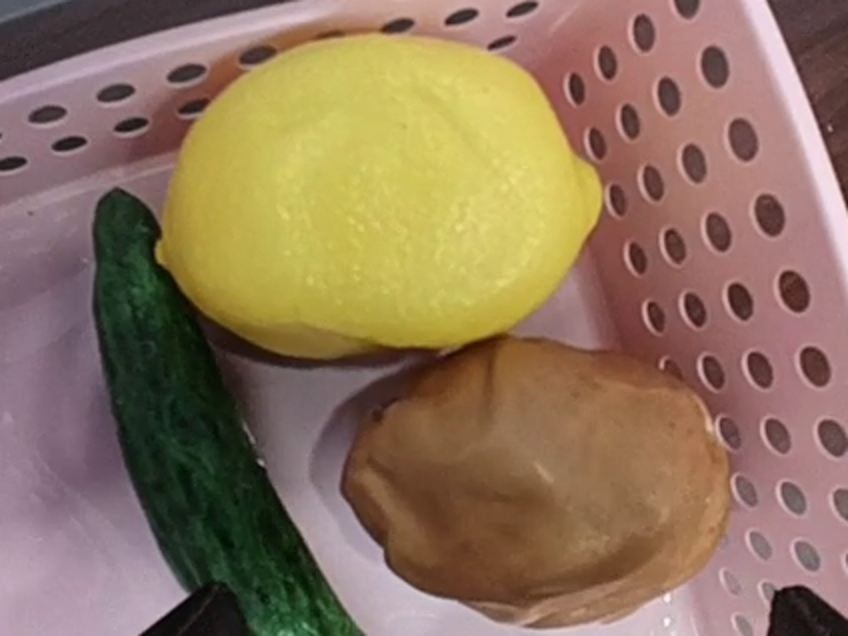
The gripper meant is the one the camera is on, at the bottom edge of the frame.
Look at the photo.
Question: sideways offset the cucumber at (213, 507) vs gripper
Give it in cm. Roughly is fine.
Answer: 6 cm to the left

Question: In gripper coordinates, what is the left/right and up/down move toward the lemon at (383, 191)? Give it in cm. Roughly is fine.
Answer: 2 cm to the left; 6 cm up

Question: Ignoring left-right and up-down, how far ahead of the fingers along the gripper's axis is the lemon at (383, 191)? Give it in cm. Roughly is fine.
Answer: 4 cm

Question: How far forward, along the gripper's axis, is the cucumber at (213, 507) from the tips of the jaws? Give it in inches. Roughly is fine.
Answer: 1 in

